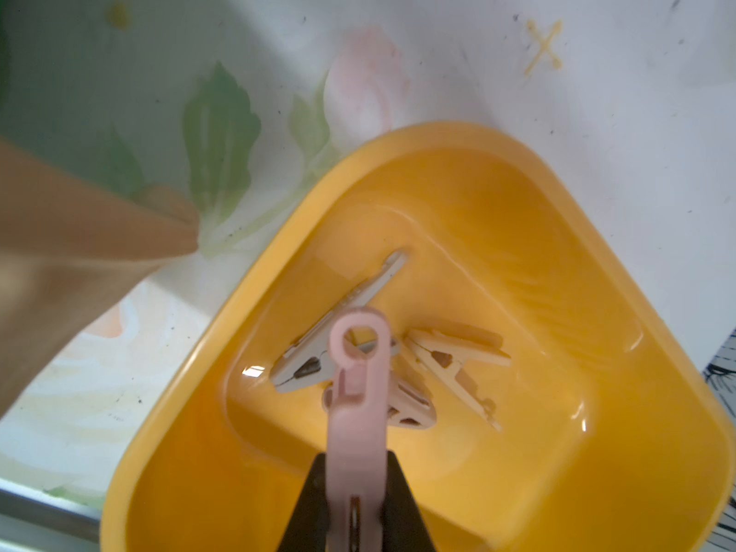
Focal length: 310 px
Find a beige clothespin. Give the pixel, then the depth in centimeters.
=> 454,358, 16 centimeters
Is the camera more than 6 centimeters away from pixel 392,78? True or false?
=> True.
